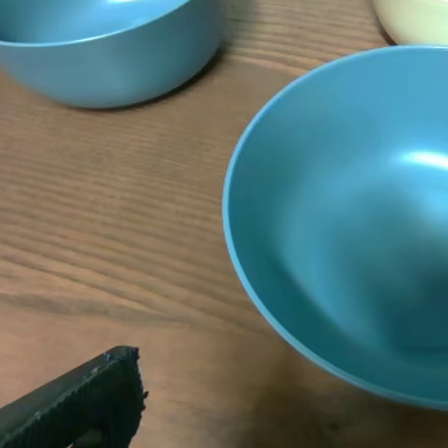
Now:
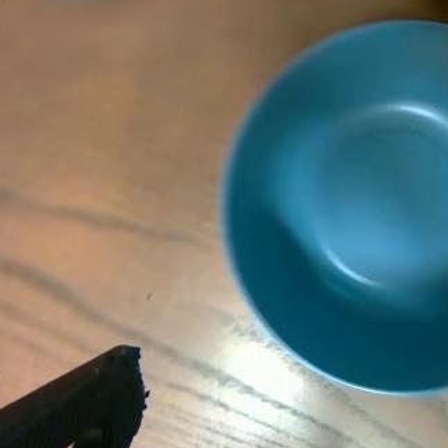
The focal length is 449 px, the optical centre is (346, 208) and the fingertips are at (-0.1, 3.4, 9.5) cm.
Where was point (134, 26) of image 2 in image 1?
[144, 131]
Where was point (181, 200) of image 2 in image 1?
[172, 275]
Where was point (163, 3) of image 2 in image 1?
[176, 112]
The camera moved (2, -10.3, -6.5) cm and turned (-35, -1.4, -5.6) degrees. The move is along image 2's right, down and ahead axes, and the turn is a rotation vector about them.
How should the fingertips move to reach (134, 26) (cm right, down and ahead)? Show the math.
In image 1: (144, 131)
Lens distortion: small
With the camera's turn undone = (144, 131) rotated by (35, 1.4, 5.6) degrees = (107, -265)
Disparity in y = -265 - 26 = -291 px
Pixels from centre = -265 - 208 = -473 px
Depth = (focal length * move down - pixels from centre * move ahead) / disparity = (449 * (-10.3) - (-473) * (-6.5)) / (-291) = (-4624.7 - 3074.5) / (-291) = -7699.2 / (-291) = 26.5 cm
Right of the camera ≈ -12.6 cm
Down from the camera ≈ -10.8 cm
From the fingertips = (right, down, depth) - fingertips = (-12.6, -10.8, 26.5) - (-0.1, 3.4, 9.5) = (-12.5, -14.2, 17.0) cm
Would closing now pinch that exact spot? no
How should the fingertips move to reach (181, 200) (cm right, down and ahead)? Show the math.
In image 1: (172, 275)
Lens distortion: small
With the camera's turn undone = (172, 275) rotated by (35, 1.4, 5.6) degrees = (174, -35)
Disparity in y = -35 - 200 = -235 px
Pixels from centre = -35 - 208 = -243 px
Depth = (focal length * move down - pixels from centre * move ahead) / disparity = (449 * (-10.3) - (-243) * (-6.5)) / (-235) = (-4624.7 - 1579.5) / (-235) = -6204.2 / (-235) = 26.4 cm
Right of the camera = (x - centre x) * depth / focal length = (181 - 346) * 26.4 / 449 = -9.7 cm
Down from the camera = (y - centre y) * depth / focal length = (200 - 208) * 26.4 / 449 = -0.5 cm
From the fingertips = (right, down, depth) - fingertips = (-9.7, -0.5, 26.4) - (-0.1, 3.4, 9.5) = (-9.6, -3.9, 16.9) cm
Would closing now pinch that exact spot? no
